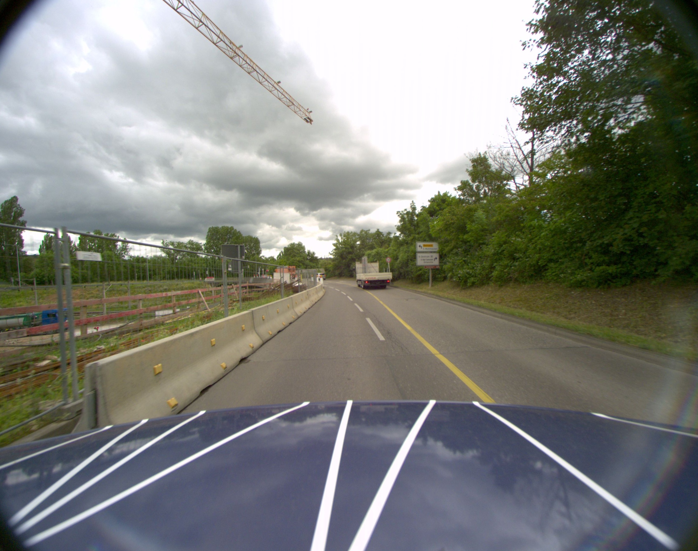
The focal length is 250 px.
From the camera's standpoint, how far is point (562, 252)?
336 inches

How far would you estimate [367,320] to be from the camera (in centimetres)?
878

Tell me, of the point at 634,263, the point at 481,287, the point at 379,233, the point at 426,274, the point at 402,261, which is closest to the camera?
the point at 634,263

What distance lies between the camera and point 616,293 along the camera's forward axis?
680 cm

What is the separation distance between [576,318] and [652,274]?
6.08 ft

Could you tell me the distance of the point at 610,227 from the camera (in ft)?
21.5

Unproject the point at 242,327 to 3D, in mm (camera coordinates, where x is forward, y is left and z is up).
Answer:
(5171, 2275, -1047)

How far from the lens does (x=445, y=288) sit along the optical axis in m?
17.0

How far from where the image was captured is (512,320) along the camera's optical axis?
7.17 meters

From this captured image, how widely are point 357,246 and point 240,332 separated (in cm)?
4426

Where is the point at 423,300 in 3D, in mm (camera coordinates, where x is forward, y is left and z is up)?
(13823, -4151, -1267)

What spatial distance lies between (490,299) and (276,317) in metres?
9.47

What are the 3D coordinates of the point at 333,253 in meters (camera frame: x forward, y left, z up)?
(57.73, 3.88, 5.84)

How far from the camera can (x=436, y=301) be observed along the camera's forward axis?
42.5 feet

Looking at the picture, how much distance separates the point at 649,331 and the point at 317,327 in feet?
26.1

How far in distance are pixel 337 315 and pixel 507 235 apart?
906cm

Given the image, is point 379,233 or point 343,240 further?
point 343,240

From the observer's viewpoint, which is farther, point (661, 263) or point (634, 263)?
point (634, 263)

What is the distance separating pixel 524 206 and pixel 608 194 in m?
5.12

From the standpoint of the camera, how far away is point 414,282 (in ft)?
81.1

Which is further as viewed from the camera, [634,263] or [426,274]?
[426,274]

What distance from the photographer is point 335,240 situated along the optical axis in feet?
185

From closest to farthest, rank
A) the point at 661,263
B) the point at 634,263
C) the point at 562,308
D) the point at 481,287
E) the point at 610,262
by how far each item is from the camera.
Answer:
the point at 661,263, the point at 634,263, the point at 610,262, the point at 562,308, the point at 481,287
